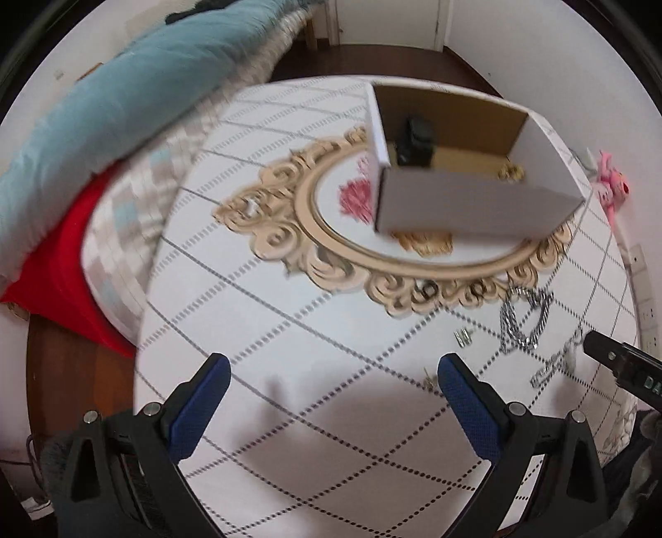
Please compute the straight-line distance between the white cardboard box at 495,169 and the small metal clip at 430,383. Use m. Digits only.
0.228
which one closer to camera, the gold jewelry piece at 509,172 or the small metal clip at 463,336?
small metal clip
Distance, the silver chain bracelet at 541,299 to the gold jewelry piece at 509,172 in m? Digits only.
0.138
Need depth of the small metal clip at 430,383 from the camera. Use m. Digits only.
0.153
